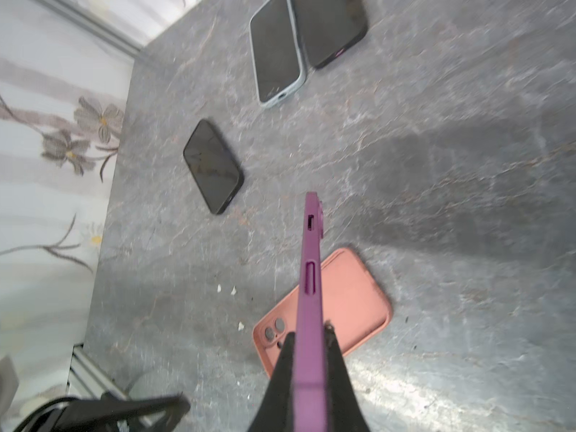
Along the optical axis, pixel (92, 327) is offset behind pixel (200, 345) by 24.6 centimetres.
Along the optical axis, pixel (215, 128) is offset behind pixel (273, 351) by 12.7 centimetres.
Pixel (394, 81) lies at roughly 22.6 centimetres from the camera.
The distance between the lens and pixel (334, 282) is 24.1 centimetres.
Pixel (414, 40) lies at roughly 21.8 centimetres from the camera.
